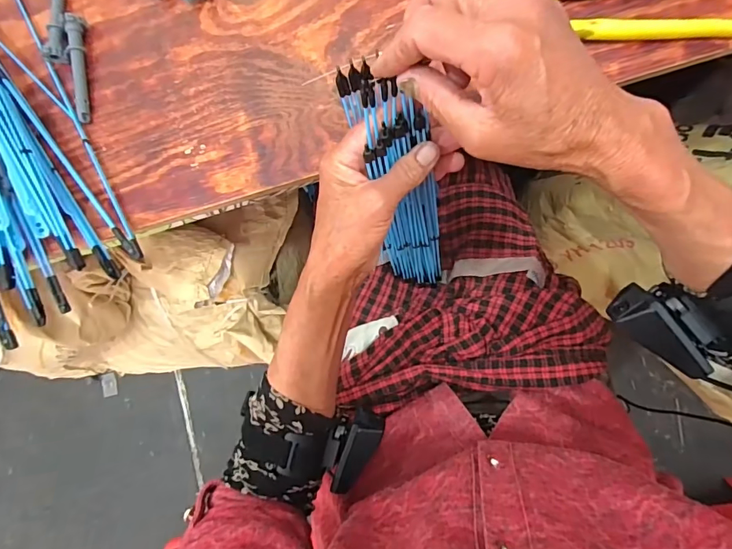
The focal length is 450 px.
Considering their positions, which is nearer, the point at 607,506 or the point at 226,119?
the point at 607,506

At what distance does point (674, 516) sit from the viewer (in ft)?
0.843

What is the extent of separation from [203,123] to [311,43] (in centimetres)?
11.8

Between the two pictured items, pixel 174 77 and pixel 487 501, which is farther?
pixel 174 77

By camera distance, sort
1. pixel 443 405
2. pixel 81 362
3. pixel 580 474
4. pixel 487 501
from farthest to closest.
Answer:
pixel 81 362 → pixel 443 405 → pixel 580 474 → pixel 487 501

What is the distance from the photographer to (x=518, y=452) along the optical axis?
0.333 meters

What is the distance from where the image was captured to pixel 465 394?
20.61 inches

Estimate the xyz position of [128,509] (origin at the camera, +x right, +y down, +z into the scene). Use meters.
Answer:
(-0.672, 0.661, 1.319)

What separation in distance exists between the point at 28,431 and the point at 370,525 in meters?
1.448

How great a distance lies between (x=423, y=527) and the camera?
277mm

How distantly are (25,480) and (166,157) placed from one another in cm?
146.5

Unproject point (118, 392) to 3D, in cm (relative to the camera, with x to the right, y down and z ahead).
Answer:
(-68.4, 31.9, 126.4)

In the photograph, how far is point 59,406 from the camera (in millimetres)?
1304

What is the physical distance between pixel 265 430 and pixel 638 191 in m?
0.298

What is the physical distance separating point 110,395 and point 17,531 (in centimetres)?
48.3

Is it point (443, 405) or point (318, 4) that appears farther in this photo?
point (443, 405)

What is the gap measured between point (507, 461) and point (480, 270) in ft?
0.833

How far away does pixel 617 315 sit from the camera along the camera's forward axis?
0.294 m

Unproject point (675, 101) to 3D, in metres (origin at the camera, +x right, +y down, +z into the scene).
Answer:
(0.652, -0.368, 0.917)

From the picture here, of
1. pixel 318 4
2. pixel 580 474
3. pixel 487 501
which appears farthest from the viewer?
pixel 318 4

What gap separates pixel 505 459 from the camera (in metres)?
0.323

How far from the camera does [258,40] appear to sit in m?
0.380

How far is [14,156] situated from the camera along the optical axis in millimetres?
389
